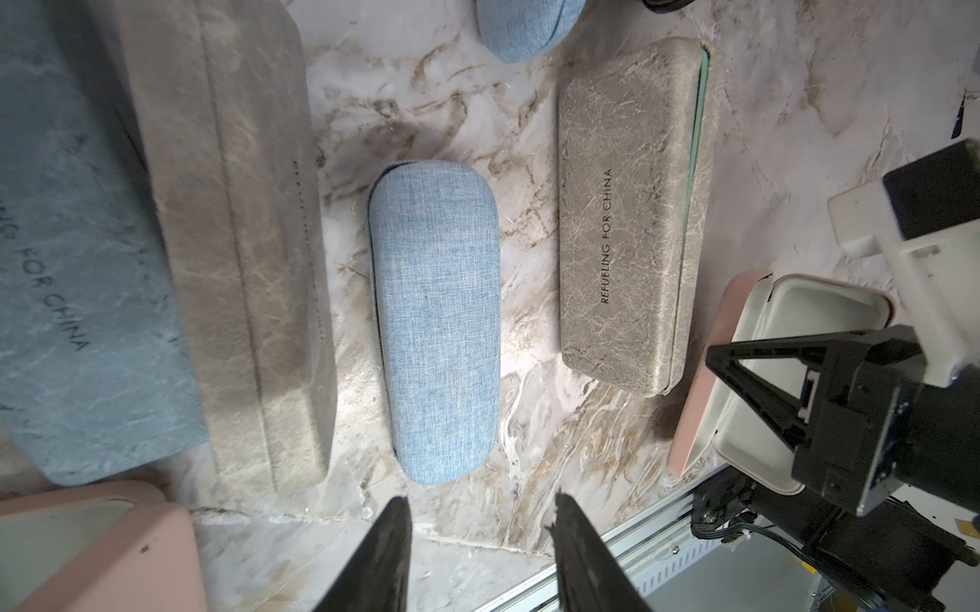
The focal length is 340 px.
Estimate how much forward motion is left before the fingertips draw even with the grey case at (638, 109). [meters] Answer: 0.116 meters
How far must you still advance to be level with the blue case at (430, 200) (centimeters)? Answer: 8.9 centimeters
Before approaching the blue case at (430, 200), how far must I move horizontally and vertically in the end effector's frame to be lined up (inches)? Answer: Left 0.9 inches, then up 2.5 inches
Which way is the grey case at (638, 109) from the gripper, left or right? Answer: Right
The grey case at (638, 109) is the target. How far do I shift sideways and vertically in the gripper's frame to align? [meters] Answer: Right 0.070 meters, then up 0.097 meters
